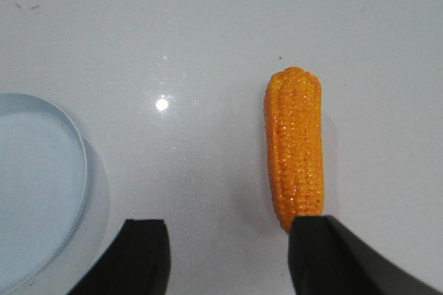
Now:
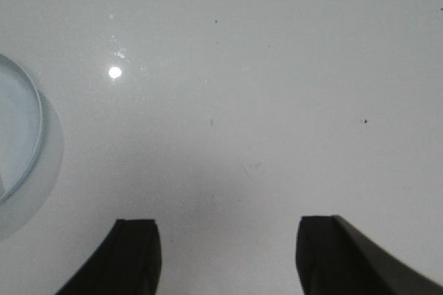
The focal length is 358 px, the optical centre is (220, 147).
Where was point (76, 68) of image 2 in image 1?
[123, 112]
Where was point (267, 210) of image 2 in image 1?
hidden
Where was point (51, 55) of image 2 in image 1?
[97, 99]
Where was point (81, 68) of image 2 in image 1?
[129, 112]
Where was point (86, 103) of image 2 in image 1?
[133, 150]
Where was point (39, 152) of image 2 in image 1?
[84, 207]
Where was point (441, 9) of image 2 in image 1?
out of view
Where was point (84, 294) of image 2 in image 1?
on the gripper
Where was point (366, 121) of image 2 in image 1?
out of view
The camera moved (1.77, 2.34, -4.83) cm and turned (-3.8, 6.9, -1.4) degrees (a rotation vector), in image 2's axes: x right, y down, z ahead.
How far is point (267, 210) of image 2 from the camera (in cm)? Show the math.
Same point in image 1: hidden, so can't triangulate
Estimated depth ≈ 33.0 cm
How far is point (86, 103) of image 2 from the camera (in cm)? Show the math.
Same point in image 1: (133, 150)
Lens distortion: small
Corrected for the turn = (133, 150) rotated by (3.8, -6.9, 1.4) degrees = (86, 123)
Shift in y = 123 − 103 = 20 px
Pixels from centre = 123 − 147 = -24 px
Depth = (focal length × move down − pixels from centre × move ahead) / shift = (358 × 2.34 − (-24) × (-4.83)) / 20 = (837.72 − 115.92) / 20 = 721.8 / 20 = 36.1 cm
